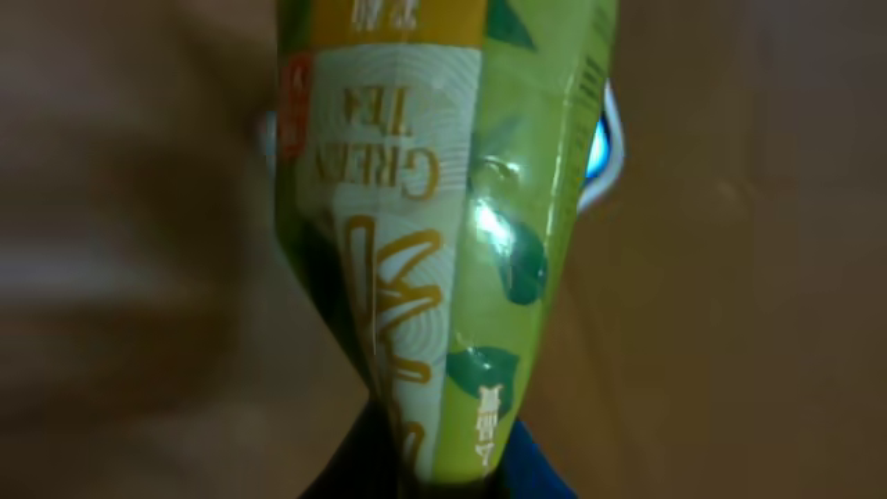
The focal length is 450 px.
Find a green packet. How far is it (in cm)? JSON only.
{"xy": [441, 90], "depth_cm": 5.8}
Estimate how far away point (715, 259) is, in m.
0.27
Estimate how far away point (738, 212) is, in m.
0.25
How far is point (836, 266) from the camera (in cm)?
23.4
